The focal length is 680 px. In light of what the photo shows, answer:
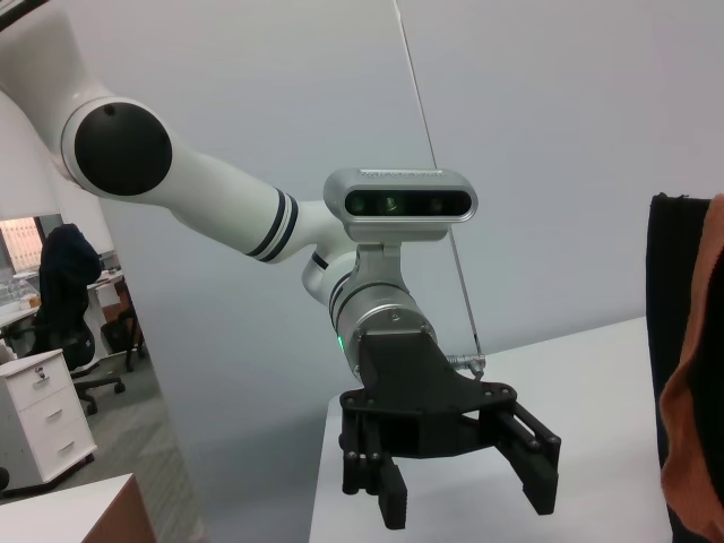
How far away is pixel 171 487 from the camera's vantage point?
6.715 feet

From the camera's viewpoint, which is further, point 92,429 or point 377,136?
point 92,429

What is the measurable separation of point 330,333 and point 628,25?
1.634 ft

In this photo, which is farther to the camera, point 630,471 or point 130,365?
point 130,365

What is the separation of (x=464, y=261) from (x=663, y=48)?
33.7 centimetres

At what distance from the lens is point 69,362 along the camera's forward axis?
3002 mm

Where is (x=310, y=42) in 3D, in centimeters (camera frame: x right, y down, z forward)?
(-6.6, -25.8, 77.0)

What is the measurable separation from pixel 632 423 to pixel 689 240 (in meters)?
0.248

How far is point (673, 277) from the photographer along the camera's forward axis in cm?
37.2

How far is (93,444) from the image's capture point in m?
2.577

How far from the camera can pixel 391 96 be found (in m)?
0.787

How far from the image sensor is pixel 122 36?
751mm

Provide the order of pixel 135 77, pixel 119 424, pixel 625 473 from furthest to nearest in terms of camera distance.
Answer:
pixel 119 424 → pixel 135 77 → pixel 625 473

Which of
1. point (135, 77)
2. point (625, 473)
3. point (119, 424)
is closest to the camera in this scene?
point (625, 473)

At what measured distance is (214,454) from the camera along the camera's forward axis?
84.1 cm

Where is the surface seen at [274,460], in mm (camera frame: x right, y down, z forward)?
(-118, 232, 850)

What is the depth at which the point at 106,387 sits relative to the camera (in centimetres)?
350.6

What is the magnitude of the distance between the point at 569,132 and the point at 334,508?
0.517 m

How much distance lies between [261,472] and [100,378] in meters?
2.882

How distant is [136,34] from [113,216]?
20.1cm

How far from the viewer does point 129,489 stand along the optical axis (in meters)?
1.142

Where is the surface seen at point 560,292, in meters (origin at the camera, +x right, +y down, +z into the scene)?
(0.235, 0.024, 0.844)

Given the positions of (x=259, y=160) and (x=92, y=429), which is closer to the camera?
(x=259, y=160)
